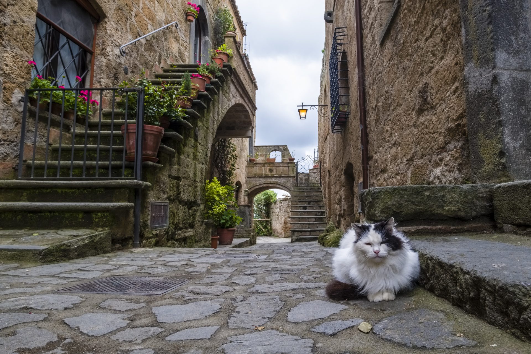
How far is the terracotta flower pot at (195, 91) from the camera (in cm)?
589.8
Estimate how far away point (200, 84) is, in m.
6.203
